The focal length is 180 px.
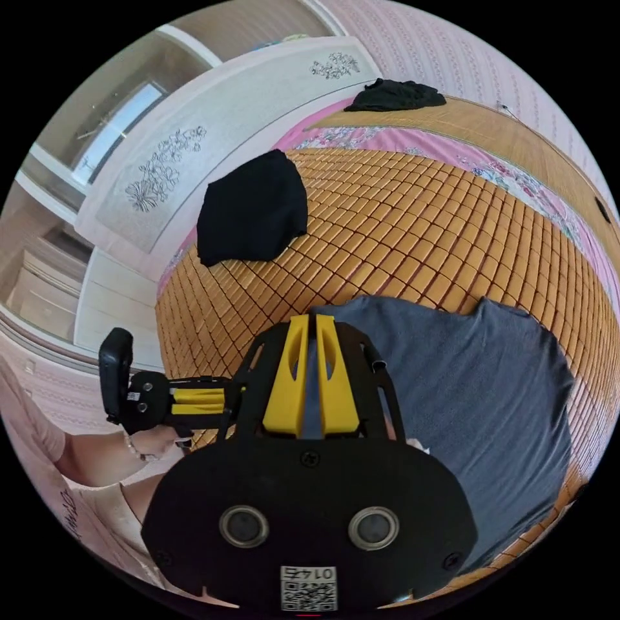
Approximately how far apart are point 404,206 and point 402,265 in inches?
4.59

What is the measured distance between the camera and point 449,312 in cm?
17.1

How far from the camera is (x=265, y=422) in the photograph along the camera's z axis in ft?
0.193

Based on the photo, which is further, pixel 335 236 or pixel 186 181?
pixel 186 181

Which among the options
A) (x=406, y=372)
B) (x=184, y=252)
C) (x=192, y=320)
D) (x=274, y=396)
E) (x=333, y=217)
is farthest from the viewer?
(x=184, y=252)

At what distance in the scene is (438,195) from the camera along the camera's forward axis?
8.49 inches

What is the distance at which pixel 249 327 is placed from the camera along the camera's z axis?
0.954ft

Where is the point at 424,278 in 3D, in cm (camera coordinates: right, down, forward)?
(14.0, -4.6, 19.4)

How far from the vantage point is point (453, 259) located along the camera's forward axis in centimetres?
18.3

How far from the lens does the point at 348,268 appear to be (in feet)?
0.797

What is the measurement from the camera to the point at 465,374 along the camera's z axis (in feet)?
0.470

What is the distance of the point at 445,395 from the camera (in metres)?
0.147

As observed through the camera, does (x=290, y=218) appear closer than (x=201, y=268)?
Yes

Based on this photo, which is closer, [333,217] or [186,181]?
[333,217]

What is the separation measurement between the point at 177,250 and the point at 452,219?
2.959 feet

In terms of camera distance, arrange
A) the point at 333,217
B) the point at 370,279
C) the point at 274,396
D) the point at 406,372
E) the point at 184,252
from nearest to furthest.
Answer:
1. the point at 274,396
2. the point at 406,372
3. the point at 370,279
4. the point at 333,217
5. the point at 184,252

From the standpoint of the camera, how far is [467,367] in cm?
14.4

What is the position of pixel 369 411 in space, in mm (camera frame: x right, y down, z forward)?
(22, 36, 61)

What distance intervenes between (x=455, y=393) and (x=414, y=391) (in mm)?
46

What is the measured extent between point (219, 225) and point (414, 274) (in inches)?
14.31

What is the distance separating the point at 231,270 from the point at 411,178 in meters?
0.410

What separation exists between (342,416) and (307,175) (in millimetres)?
503

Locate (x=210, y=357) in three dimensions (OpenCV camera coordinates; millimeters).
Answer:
(-192, 79, 313)
